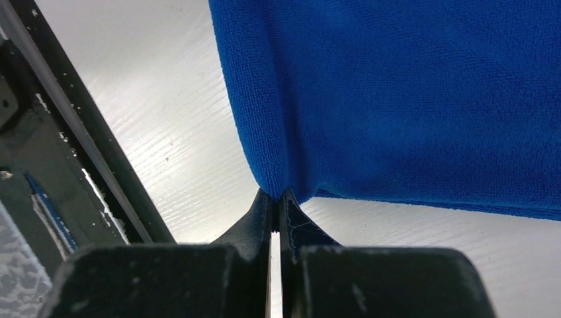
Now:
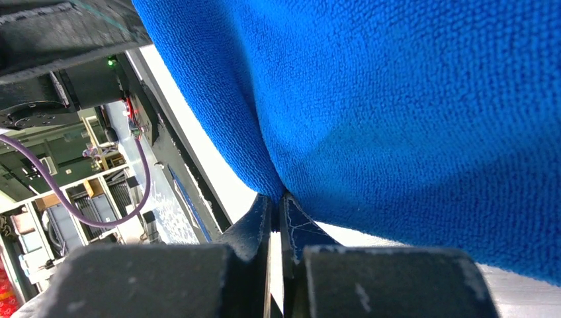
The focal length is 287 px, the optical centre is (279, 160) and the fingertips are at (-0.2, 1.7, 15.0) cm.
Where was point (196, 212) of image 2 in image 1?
[72, 241]
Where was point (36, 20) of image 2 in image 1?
out of view
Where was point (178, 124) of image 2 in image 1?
[93, 113]
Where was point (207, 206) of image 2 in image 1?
[117, 227]
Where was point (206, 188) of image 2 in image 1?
[114, 203]
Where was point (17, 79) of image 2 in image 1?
out of view
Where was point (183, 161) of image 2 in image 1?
[79, 165]
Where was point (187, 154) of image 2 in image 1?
[86, 156]
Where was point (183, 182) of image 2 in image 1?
[59, 197]
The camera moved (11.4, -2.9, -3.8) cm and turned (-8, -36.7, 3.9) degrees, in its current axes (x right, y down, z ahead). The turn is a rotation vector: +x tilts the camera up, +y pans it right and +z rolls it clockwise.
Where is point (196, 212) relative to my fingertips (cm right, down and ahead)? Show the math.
Match in image 1: (72, 241)
Lens distortion: small
With the camera's turn undone = (72, 241) rotated by (8, 36.7, -3.9) degrees = (289, 193)
Disparity in x = 289 - 196 = 93 px
Pixels from centre = 289 - 279 = 10 px
Depth = (focal length * move right - pixels from centre * move ahead) / disparity = (287 * 11.4 - 10 * (-3.8)) / 93 = (3271.8 - (-38)) / 93 = 3309.8 / 93 = 35.6 cm
Right of the camera = (x - centre x) * depth / focal length = (196 - 279) * 35.6 / 287 = -10.3 cm
Down from the camera = (y - centre y) * depth / focal length = (212 - 160) * 35.6 / 287 = 6.5 cm
Offset = (right, down, depth) - fingertips = (-10.3, 6.5, 35.6) - (-0.2, 1.7, 15.0) = (-10.1, 4.8, 20.6) cm
Between the fingers? no
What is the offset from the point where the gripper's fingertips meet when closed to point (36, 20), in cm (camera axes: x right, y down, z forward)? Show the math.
Match in image 1: out of view, so can't triangulate
Depth ~ 13.1 cm
Right of the camera = (x - centre x) * depth / focal length = (36 - 279) * 13.1 / 287 = -11.1 cm
Down from the camera = (y - centre y) * depth / focal length = (20 - 160) * 13.1 / 287 = -6.4 cm
Offset = (right, down, depth) - fingertips = (-11.1, -6.4, 13.1) - (-0.2, 1.7, 15.0) = (-10.9, -8.1, -1.9) cm
Between the fingers? no
